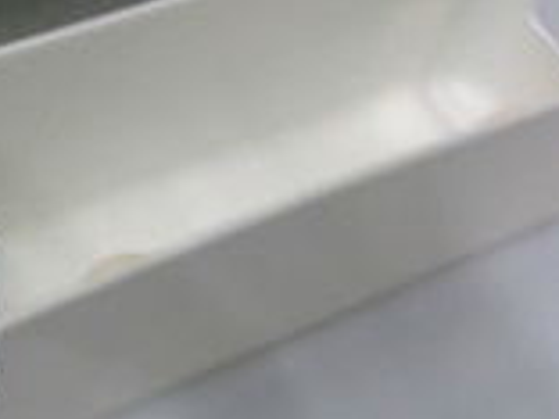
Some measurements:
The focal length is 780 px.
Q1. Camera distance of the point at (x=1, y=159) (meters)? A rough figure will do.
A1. roughly 0.27 m

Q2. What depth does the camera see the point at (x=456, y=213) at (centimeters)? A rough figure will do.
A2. roughly 27 cm

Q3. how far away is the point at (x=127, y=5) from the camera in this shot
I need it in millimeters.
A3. roughly 1343 mm

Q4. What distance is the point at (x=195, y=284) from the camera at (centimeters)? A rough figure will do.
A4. roughly 22 cm

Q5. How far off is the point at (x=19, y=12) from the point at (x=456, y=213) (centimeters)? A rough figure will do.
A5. roughly 122 cm

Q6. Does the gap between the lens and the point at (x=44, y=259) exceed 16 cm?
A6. yep

